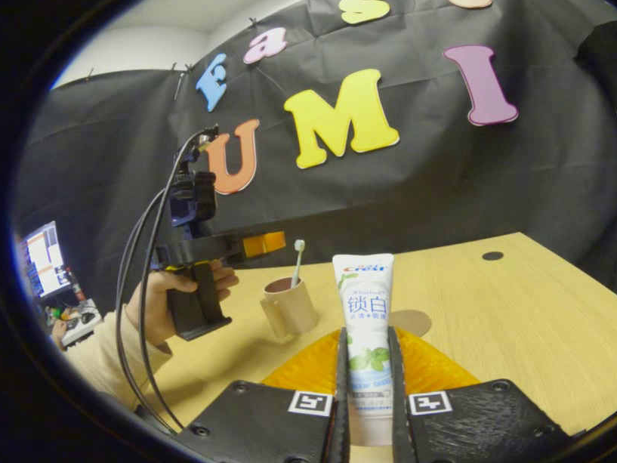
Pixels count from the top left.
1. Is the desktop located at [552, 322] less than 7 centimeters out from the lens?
no
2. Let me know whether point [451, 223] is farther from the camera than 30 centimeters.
yes
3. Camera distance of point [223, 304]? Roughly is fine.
approximately 61 centimeters
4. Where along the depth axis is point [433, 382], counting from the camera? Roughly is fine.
approximately 7 centimeters
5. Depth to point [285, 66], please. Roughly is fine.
approximately 77 centimeters
